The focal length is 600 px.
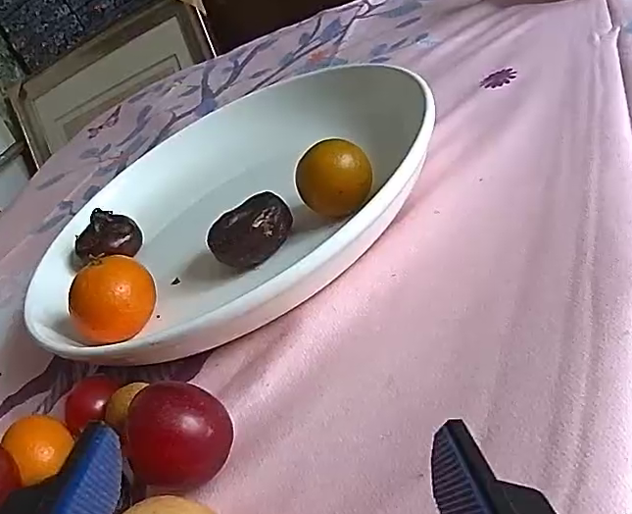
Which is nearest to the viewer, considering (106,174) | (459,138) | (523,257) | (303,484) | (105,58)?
(303,484)

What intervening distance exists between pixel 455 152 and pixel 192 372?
0.573ft

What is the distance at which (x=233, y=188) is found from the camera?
0.386m

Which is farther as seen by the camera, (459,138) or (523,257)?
(459,138)

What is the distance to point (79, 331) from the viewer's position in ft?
0.924

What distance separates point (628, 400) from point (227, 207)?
0.875ft

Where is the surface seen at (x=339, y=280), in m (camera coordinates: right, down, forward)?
(0.010, 0.010, 0.265)

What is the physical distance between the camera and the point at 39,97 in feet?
4.933

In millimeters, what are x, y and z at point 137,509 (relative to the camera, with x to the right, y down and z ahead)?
(-53, 76, 165)

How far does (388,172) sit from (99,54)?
4.372ft

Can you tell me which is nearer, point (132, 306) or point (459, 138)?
point (132, 306)

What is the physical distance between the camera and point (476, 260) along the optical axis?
23.8 centimetres

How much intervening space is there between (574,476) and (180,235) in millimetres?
278

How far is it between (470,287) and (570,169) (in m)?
0.081

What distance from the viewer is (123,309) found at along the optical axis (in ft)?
0.908

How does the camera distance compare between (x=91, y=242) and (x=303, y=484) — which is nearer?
(x=303, y=484)

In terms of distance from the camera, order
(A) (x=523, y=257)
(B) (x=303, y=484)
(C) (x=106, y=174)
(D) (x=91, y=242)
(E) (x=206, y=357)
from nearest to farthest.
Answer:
(B) (x=303, y=484) → (A) (x=523, y=257) → (E) (x=206, y=357) → (D) (x=91, y=242) → (C) (x=106, y=174)

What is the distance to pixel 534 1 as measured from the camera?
458mm

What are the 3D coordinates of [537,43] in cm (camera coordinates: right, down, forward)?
(15.5, -14.8, 38.2)

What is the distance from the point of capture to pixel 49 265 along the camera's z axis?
0.362 meters

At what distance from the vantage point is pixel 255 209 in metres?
0.289

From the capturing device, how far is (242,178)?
0.393 m

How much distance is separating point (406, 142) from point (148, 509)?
0.215m
